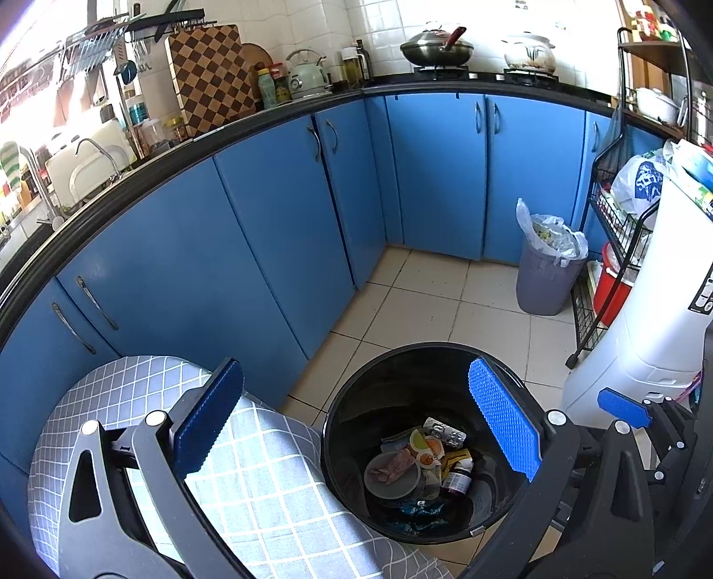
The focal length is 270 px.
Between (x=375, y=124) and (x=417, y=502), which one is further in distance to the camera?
(x=375, y=124)

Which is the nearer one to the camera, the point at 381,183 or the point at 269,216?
the point at 269,216

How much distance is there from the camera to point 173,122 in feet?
2.173

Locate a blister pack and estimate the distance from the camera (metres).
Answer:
(444, 432), 0.376 metres

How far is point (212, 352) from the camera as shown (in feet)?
1.743

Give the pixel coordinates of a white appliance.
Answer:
[646,321]

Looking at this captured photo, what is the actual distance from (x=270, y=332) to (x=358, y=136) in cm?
72.8

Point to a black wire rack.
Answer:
(611, 214)

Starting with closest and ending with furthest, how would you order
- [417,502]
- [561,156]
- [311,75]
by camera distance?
1. [417,502]
2. [561,156]
3. [311,75]

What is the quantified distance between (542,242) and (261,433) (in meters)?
0.884

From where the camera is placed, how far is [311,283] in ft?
2.712

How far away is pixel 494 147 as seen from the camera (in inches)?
31.00

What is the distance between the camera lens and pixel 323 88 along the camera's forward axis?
3.184ft

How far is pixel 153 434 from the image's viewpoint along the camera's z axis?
2.08 inches

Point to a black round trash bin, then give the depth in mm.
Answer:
[357, 388], 284 mm

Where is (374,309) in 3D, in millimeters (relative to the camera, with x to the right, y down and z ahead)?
(73, 91, 1073)

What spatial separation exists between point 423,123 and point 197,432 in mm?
1049

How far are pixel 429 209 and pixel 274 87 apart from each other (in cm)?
93.5

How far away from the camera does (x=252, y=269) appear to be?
60.5 cm

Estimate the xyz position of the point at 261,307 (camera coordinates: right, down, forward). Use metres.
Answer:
(-0.235, 0.053, 0.655)

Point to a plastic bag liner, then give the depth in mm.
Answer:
(568, 243), 691 mm

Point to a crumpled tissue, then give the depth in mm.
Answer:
(392, 472), 345 mm

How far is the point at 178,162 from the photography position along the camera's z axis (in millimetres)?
381
